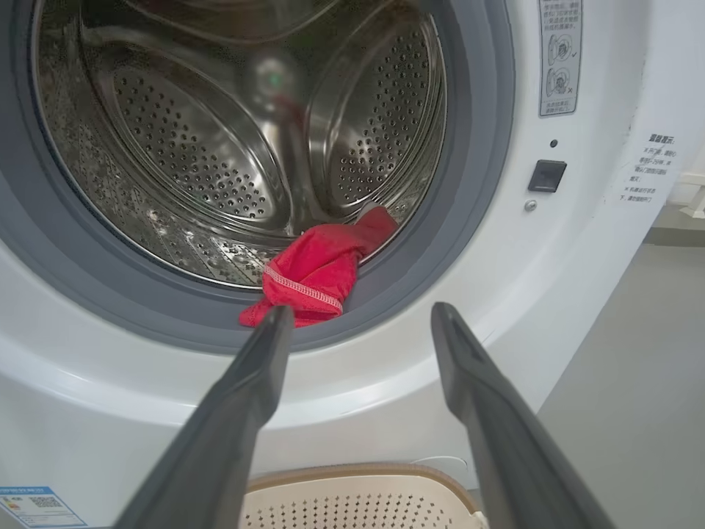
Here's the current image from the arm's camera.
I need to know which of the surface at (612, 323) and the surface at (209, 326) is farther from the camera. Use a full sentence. From the camera's viewpoint, the farther of the surface at (612, 323) and the surface at (209, 326) is the surface at (612, 323).
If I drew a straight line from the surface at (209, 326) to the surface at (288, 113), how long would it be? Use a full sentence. Going straight from the surface at (209, 326) to the surface at (288, 113) covers 36.7cm.
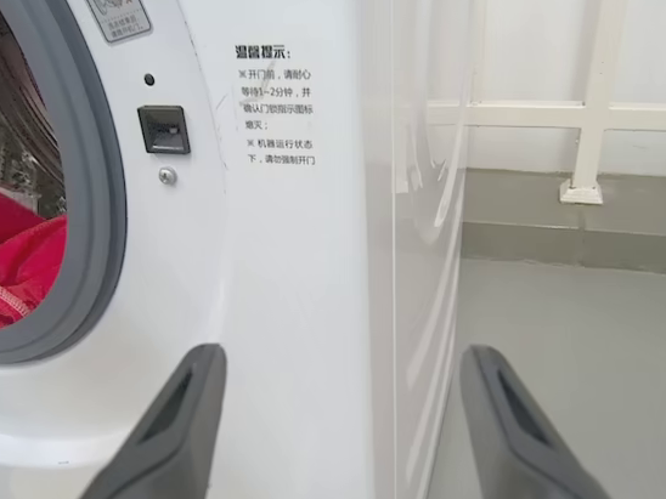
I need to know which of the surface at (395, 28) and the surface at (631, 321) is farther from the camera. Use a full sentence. From the camera's viewpoint, the farther of the surface at (395, 28) and the surface at (631, 321) is the surface at (631, 321).
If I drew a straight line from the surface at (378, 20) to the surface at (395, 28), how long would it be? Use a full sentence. Going straight from the surface at (378, 20) to the surface at (395, 28) covers 2.7cm.
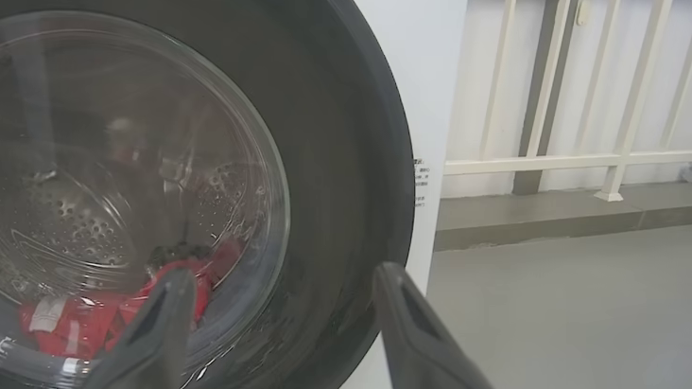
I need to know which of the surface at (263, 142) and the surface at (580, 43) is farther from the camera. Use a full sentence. From the camera's viewpoint, the farther of the surface at (263, 142) and the surface at (580, 43) is the surface at (580, 43).
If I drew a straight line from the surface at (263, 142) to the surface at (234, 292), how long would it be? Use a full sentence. Going straight from the surface at (263, 142) to the surface at (234, 292) covers 15.3cm.
